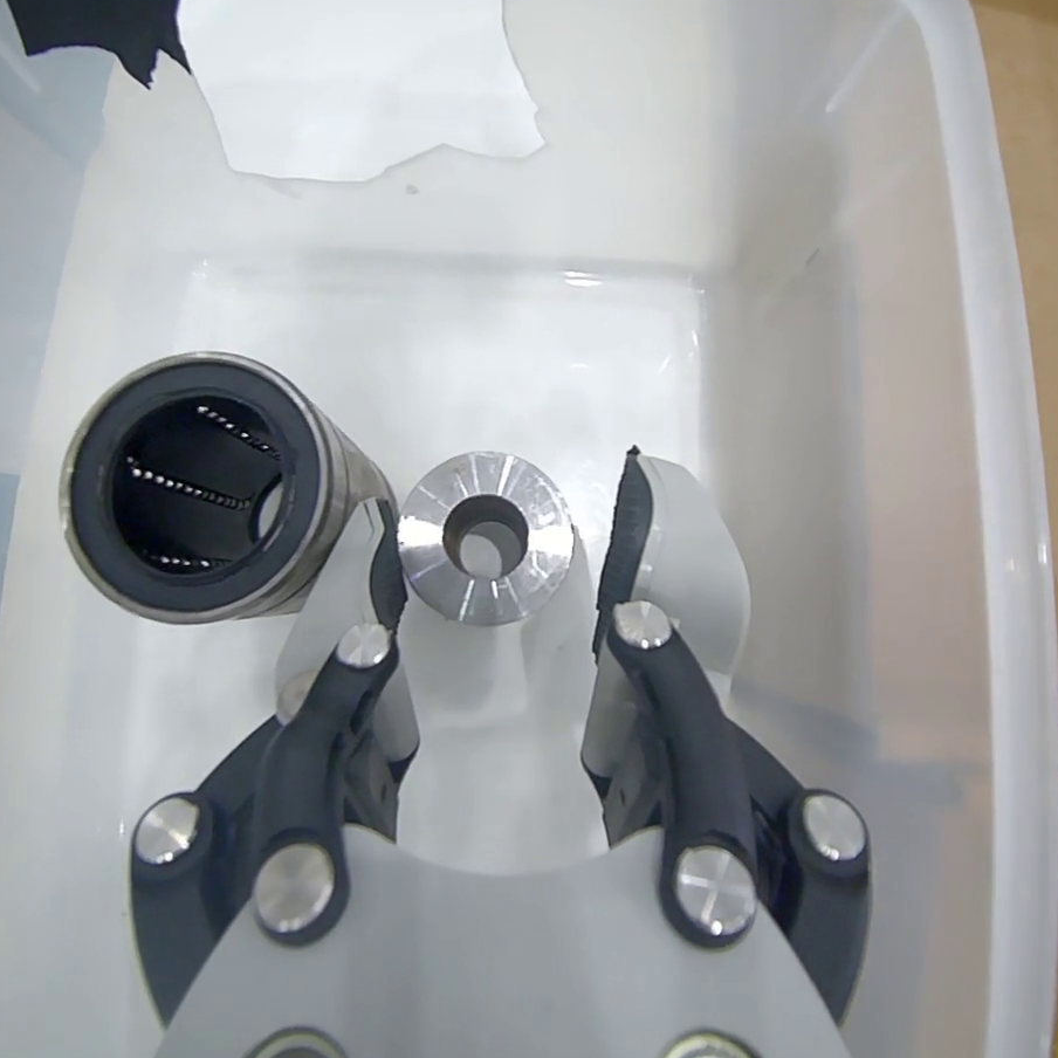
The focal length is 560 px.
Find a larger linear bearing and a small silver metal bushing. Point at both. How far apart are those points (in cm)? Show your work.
Larger linear bearing: at (194, 485), depth ≈ 12.5 cm
Small silver metal bushing: at (516, 577), depth ≈ 12.0 cm
Offset across the image ≈ 7.5 cm
Depth offset = 12.5 - 12.0 = 0.5 cm
Straight-line distance = √(offset across the image² + depth offset²) = √(7.5² + 0.5²) = 7.5 cm
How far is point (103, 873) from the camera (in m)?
0.156
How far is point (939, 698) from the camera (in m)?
0.088
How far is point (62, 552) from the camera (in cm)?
16.7
